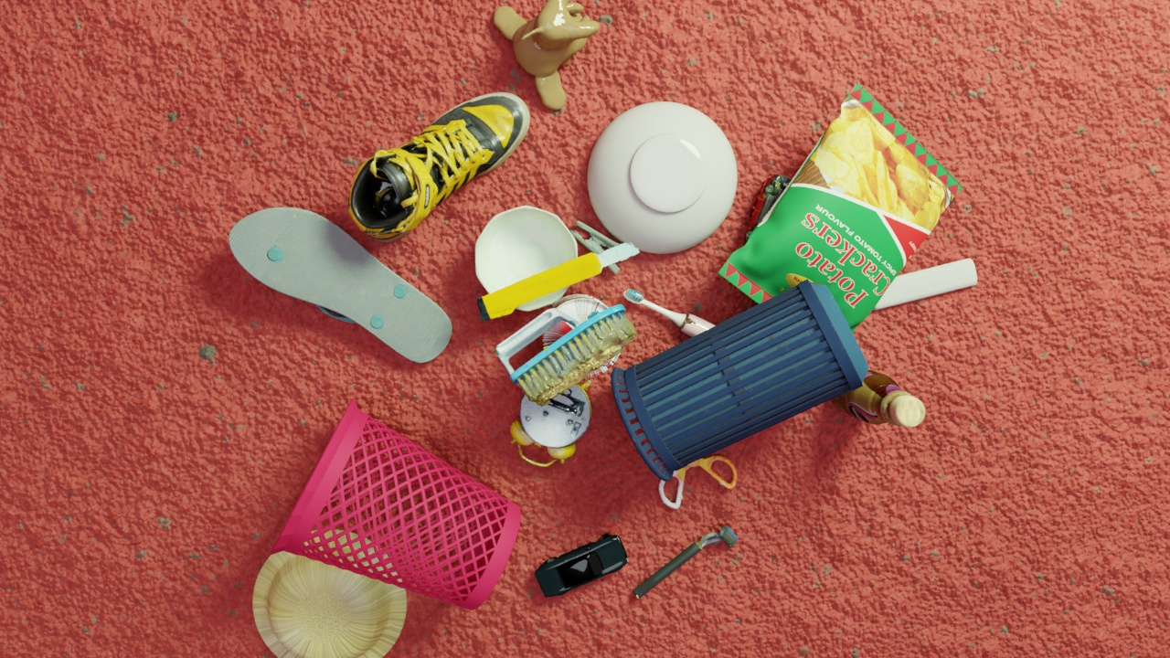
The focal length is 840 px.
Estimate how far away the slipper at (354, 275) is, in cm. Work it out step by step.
Edges: (236, 223), (451, 334)
Real span parallel to the image plane ≈ 28.0 cm
Apparent span = sqrt((451 - 236)^2 + (334 - 223)^2) = 242 px
Distance from the camera = focal length * real span / apparent span = 840 * 28.0 / 242 = 97.2 cm
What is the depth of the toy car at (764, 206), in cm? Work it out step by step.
Edges: (788, 177), (745, 238)
Real span parallel to the image plane ≈ 8.7 cm
Apparent span = sqrt((788 - 745)^2 + (238 - 177)^2) = 75 px
Distance from the camera = focal length * real span / apparent span = 840 * 8.7 / 75 = 97.4 cm
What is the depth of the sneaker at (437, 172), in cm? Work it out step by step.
Edges: (354, 221), (519, 98)
Real span parallel to the image plane ≈ 22.7 cm
Apparent span = sqrt((519 - 354)^2 + (221 - 98)^2) = 206 px
Distance from the camera = focal length * real span / apparent span = 840 * 22.7 / 206 = 92.6 cm
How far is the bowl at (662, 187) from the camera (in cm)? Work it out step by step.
Edges: (664, 101), (664, 253)
Real span parallel to the image plane ≈ 17.5 cm
Apparent span = 253 - 101 = 152 px
Distance from the camera = focal length * real span / apparent span = 840 * 17.5 / 152 = 96.7 cm
